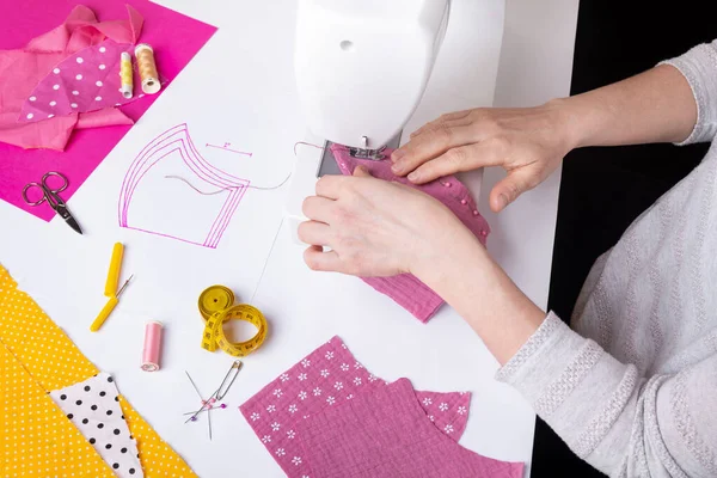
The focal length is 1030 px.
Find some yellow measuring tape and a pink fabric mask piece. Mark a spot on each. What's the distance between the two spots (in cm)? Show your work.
Yellow measuring tape: at (227, 312), depth ≈ 104.3 cm
Pink fabric mask piece: at (441, 192), depth ≈ 106.4 cm
Gap in the image plane ≈ 25.1 cm
Depth gap = 106.4 − 104.3 = 2.1 cm
Straight-line distance = √(gap in the image plane² + depth gap²) = √(25.1² + 2.1²) = 25.2 cm
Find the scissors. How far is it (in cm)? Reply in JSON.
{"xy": [53, 197], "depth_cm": 111.8}
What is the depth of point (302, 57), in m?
0.93
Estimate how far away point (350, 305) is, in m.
1.08
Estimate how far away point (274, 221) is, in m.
1.13
